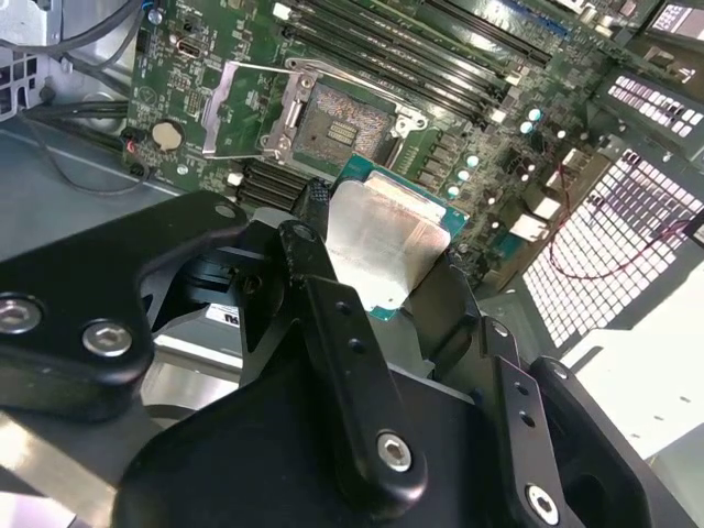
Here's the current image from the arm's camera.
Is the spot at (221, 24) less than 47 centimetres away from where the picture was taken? yes
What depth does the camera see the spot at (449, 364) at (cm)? The z-distance from the camera to the spot at (449, 364) is 11.5 centimetres.
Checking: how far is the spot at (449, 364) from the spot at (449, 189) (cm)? The real-world distance between the spot at (449, 364) and the spot at (449, 189) is approximately 22.7 centimetres.
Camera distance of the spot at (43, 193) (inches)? Along the camera's viewing axis, the spot at (43, 193) is 10.8 inches out.
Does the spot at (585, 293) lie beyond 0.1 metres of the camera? yes
